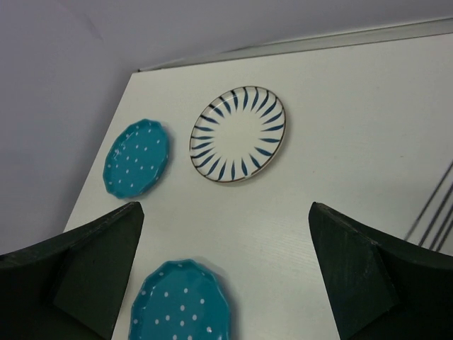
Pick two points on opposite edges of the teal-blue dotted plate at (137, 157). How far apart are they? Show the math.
Physical size ≈ 19.3 cm
Edges: (117, 197), (157, 122)
Apparent size = √((157 - 117)² + (197 - 122)²) = 85 px
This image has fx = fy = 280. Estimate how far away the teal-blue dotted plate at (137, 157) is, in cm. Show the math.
Distance from the camera = focal length × physical size / apparent size = 280 × 19.3 / 85 = 63.6 cm
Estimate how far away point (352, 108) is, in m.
0.444
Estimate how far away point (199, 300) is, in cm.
43.7
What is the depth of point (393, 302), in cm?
7.3
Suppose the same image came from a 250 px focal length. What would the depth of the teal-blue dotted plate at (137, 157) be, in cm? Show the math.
Distance from the camera = focal length × physical size / apparent size = 250 × 19.3 / 85 = 56.8 cm
